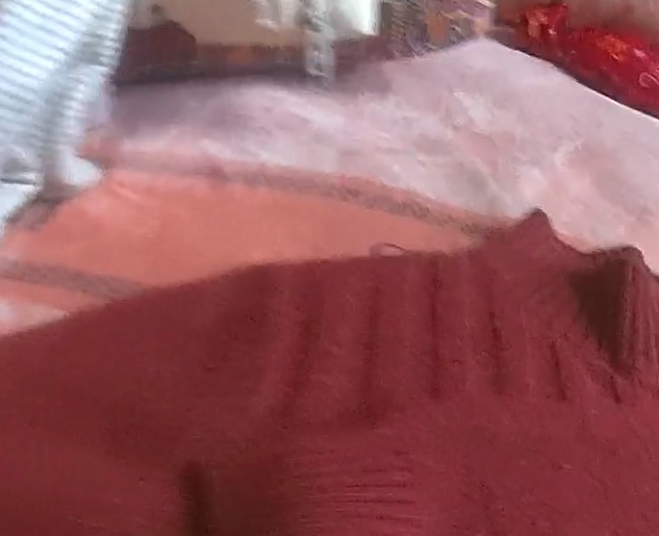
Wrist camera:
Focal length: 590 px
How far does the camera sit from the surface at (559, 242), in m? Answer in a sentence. I'd estimate 0.293 m.
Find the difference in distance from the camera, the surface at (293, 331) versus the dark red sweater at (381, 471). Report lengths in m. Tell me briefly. Around 0.042 m deeper.
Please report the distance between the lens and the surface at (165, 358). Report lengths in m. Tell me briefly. 0.213 m or so.
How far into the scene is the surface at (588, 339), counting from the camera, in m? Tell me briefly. Roughly 0.243 m from the viewpoint.
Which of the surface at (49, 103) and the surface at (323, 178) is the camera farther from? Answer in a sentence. The farther one is the surface at (323, 178).
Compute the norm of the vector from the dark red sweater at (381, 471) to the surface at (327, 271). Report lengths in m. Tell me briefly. Looks like 0.096 m.
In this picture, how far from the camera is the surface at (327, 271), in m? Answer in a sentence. I'd estimate 0.250 m.
